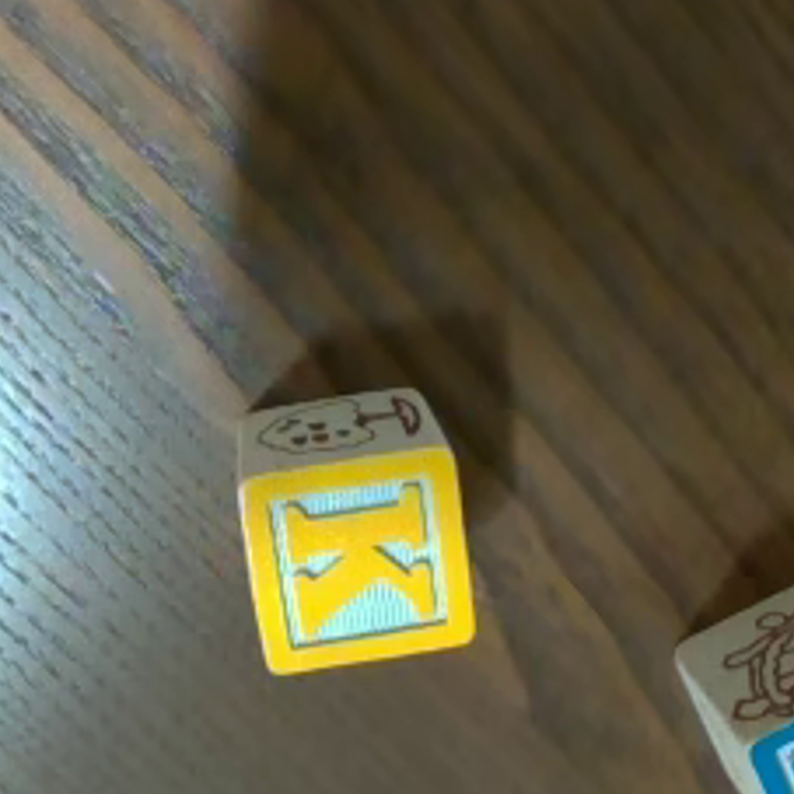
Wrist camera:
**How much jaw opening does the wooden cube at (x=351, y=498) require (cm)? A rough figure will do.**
My estimate is 3 cm.

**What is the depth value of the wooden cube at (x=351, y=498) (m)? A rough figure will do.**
Roughly 0.15 m from the viewpoint.

